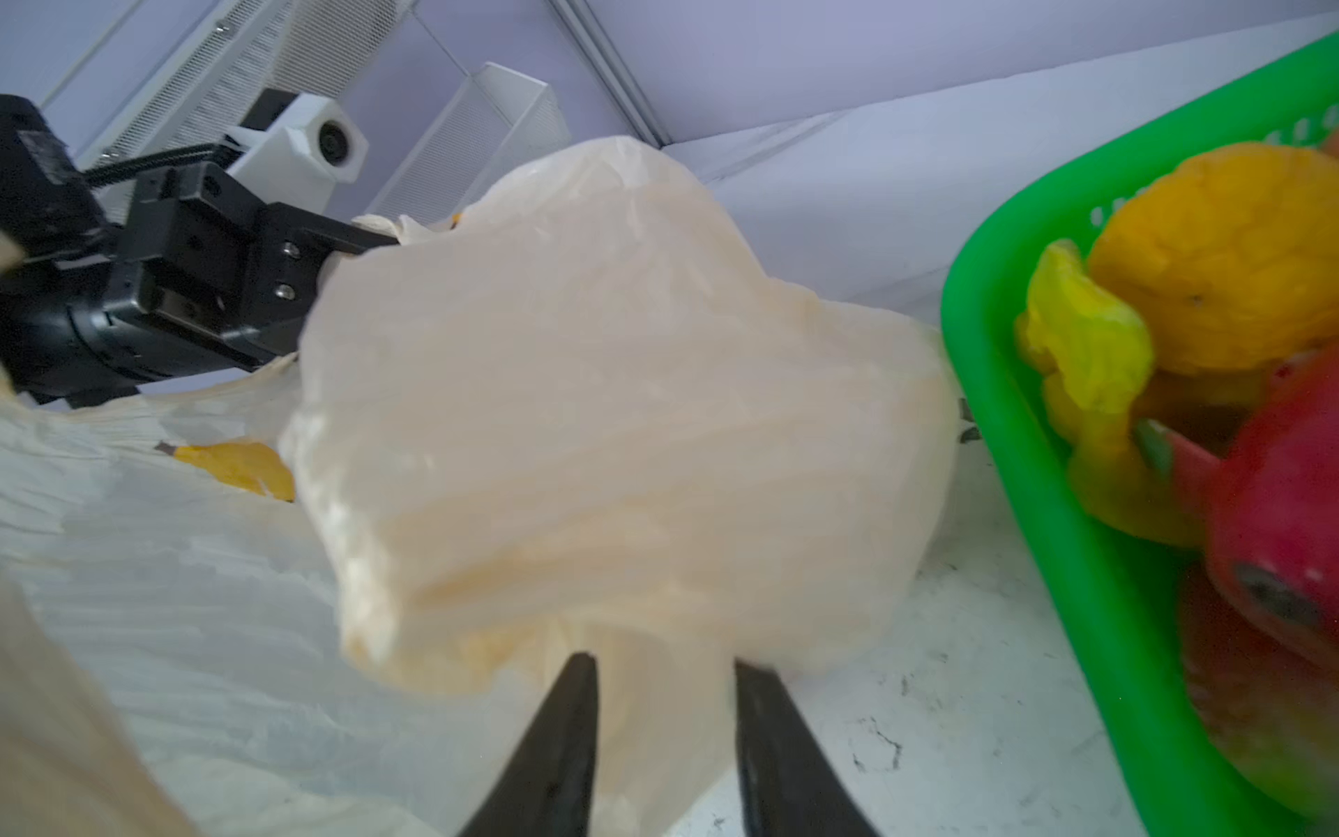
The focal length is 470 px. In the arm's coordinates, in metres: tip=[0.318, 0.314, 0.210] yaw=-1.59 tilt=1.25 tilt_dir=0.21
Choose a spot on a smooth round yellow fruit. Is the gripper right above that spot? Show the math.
Smooth round yellow fruit: pixel (1215, 254)
Going straight down, the gripper lands at: (897, 759)
Gap right in the image ≈ 0.152 m
Gap up in the image ≈ 0.096 m
Image right, in the arm's axes = (cos(yaw), sin(yaw)) = (cos(-1.59), sin(-1.59)) = (-0.019, -1.000)
Image up, in the arm's axes = (-sin(yaw), cos(yaw)) = (1.000, -0.019)
Move = gap right * image right + gap up * image up = 0.152 * (-0.019, -1.000) + 0.096 * (1.000, -0.019) = (0.093, -0.154) m
New position = tip + move = (0.318, 0.314) + (0.093, -0.154) = (0.411, 0.160) m
Distance to move = sqrt(0.093^2 + (-0.154)^2) = 0.180 m
Lined up (within 0.02 m)? 0.180 >= 0.02, so no
